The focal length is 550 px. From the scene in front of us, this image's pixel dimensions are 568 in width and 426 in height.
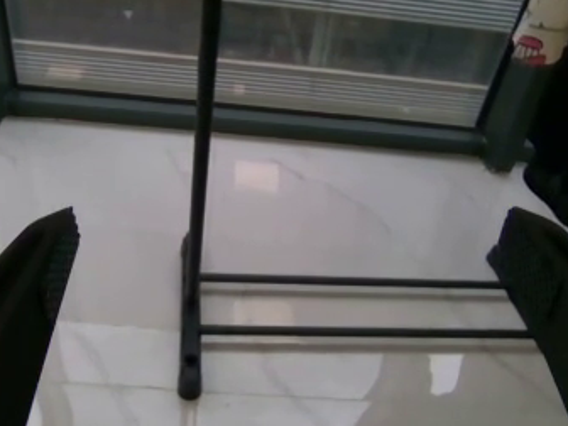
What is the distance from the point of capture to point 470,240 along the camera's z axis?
1.391m

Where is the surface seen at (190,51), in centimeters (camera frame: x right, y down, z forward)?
(-26.3, -44.4, 153.0)

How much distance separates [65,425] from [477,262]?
955 mm

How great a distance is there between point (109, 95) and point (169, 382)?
38.28 inches

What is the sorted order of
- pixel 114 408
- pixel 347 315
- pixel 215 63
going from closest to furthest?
pixel 215 63 < pixel 114 408 < pixel 347 315

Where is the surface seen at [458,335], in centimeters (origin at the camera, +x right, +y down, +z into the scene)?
(34.3, 24.4, 111.7)

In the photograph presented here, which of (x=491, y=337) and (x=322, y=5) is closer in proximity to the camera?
(x=491, y=337)

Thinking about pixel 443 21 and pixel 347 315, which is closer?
pixel 347 315

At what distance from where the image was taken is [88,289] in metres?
1.061

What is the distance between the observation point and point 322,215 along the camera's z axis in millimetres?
1386

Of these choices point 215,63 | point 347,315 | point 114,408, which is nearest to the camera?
point 215,63

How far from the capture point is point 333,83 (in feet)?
5.350

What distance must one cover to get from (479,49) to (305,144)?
542 mm

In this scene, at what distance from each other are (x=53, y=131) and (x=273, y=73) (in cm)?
64.0

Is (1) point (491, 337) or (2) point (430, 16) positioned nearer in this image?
(1) point (491, 337)

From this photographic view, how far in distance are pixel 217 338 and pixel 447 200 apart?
0.796m

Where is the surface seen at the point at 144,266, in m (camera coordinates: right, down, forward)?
(-0.296, 0.112, 1.143)

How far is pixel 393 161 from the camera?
163.4 cm

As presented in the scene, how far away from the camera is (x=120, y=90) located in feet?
5.222

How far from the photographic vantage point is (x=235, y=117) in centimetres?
161.9

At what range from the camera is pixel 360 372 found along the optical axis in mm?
1012

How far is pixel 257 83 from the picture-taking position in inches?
63.42

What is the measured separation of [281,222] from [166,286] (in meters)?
0.350
